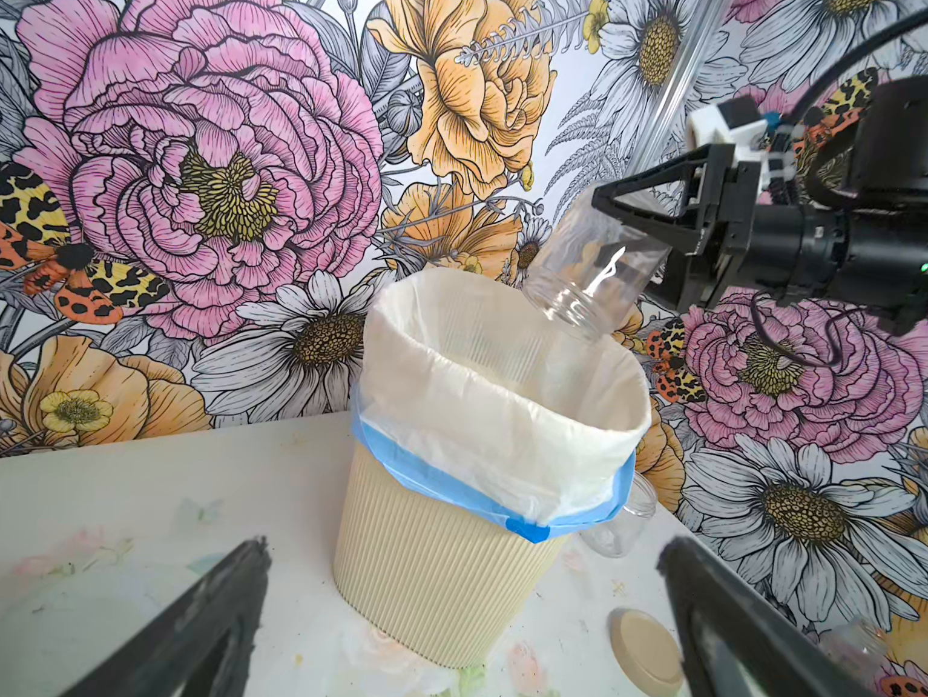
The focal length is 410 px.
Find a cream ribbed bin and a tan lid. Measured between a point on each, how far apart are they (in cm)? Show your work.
Cream ribbed bin: pixel (437, 574), depth ≈ 35.3 cm
Tan lid: pixel (647, 652), depth ≈ 47.4 cm
Difference in the image plane ≈ 28.0 cm
Depth difference = 47.4 − 35.3 = 12.1 cm
Total distance = √(difference in the image plane² + depth difference²) = √(28.0² + 12.1²) = 30.5 cm
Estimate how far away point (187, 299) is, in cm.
46.3
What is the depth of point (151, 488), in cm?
44.6
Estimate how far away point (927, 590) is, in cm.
56.7
